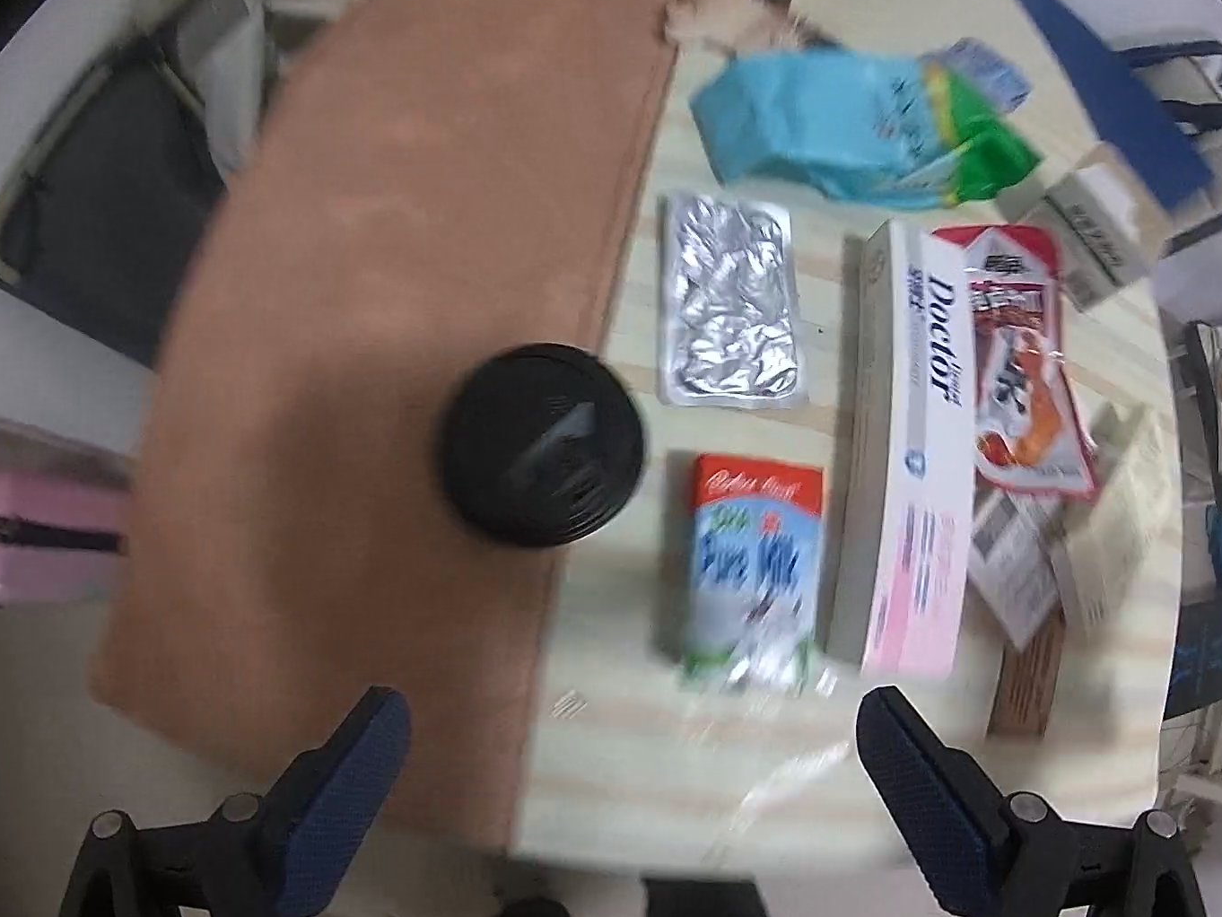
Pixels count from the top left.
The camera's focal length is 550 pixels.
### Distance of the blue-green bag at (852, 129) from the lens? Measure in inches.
~8.8 inches

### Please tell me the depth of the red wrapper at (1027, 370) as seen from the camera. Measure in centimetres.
~24.4 centimetres

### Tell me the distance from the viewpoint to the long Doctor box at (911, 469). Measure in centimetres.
~22.0 centimetres

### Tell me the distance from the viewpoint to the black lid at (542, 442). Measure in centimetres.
~23.3 centimetres

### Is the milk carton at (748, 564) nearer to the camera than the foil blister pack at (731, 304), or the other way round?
the milk carton

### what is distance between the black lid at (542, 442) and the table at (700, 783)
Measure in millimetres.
~168 millimetres

